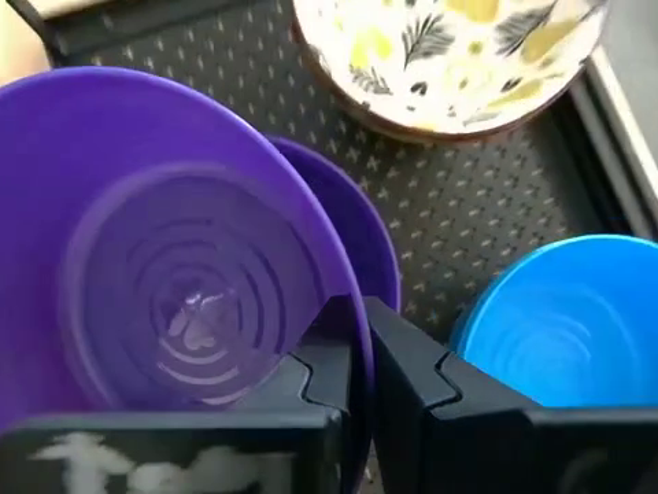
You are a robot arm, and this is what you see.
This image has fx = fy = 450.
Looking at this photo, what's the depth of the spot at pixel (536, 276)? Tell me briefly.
Somewhere near 8 inches.
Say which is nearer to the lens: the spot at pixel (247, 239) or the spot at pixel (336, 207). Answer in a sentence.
I'd say the spot at pixel (247, 239).
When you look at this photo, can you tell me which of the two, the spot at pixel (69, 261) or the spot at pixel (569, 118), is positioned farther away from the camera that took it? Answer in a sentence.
That would be the spot at pixel (569, 118).
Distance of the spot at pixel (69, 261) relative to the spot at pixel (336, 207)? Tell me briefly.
Approximately 4 inches.
